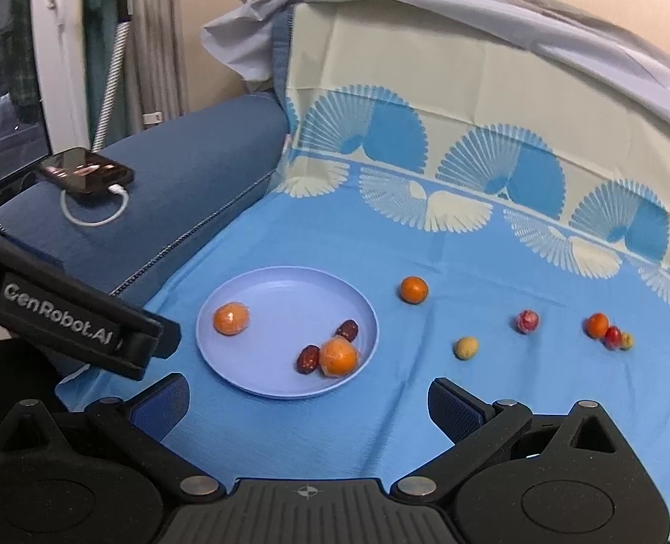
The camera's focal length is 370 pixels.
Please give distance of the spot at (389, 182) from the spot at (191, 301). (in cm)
47.1 centimeters
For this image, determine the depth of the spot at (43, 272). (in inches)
2.9 inches
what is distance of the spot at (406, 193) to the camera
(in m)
0.719 meters
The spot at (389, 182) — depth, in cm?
73.7 centimeters
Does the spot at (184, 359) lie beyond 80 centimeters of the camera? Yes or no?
no
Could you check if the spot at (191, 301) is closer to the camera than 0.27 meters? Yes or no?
no
